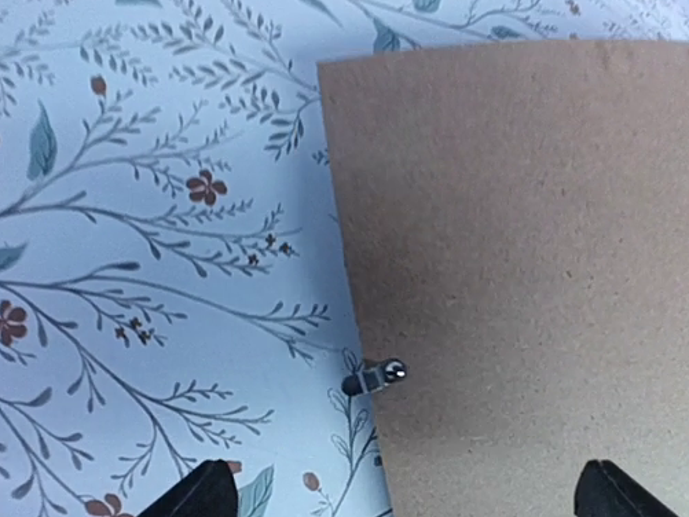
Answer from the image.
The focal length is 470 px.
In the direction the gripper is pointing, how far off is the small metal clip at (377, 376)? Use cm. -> Approximately 7.0cm.
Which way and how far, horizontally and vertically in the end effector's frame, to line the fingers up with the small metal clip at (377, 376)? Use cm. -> 1.1cm to the left and 2.6cm down.
